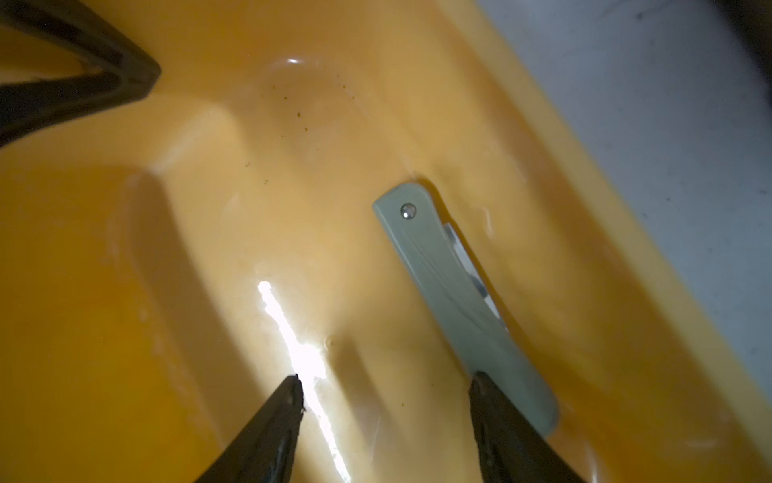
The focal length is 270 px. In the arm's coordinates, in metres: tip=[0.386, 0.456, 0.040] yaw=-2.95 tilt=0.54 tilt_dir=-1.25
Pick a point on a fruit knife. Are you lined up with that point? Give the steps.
Fruit knife: at (454, 293)
Spot straight below the gripper: (387, 371)
Gap right in the picture ~ 0.027 m
Gap up in the picture ~ 0.031 m
Picture right, in the arm's axes = (cos(yaw), sin(yaw)) = (cos(-2.95), sin(-2.95)) = (-0.982, -0.190)
Picture up, in the arm's axes = (-sin(yaw), cos(yaw)) = (0.190, -0.982)
Move = gap right * picture right + gap up * picture up = 0.027 * (-0.982, -0.190) + 0.031 * (0.190, -0.982) = (-0.021, -0.036) m
Goal = tip + move = (0.386, 0.456) + (-0.021, -0.036) = (0.365, 0.420) m
Distance to move = sqrt((-0.021)**2 + (-0.036)**2) = 0.042 m
Lined up (within 0.02 m)? 0.042 >= 0.02, so no
